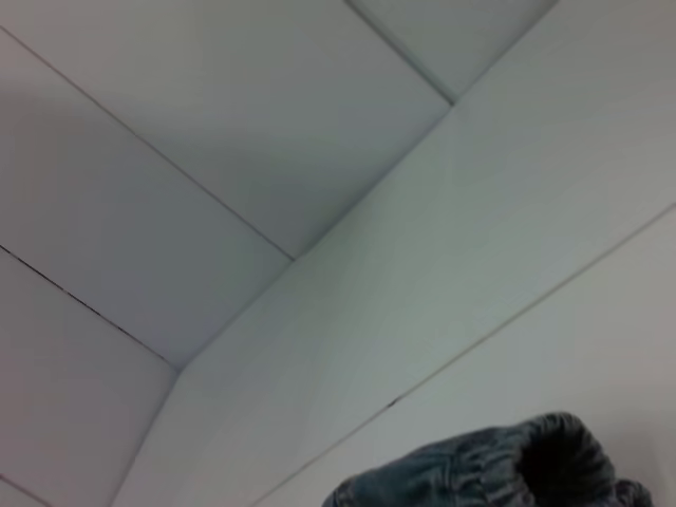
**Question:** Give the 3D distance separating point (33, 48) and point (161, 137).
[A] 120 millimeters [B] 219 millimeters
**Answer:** B

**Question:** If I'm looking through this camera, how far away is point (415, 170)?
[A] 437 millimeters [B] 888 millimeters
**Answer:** B

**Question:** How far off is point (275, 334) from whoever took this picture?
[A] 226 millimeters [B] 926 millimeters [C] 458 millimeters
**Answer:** B

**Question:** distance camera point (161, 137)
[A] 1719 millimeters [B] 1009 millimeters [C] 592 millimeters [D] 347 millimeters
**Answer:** B

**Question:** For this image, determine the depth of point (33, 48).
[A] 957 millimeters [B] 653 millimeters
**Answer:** A

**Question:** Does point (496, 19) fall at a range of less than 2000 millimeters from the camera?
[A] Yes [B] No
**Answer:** A

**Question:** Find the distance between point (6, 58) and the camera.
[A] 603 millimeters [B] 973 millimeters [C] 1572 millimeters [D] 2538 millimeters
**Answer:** B

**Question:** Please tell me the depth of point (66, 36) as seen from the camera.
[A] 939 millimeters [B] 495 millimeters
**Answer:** A

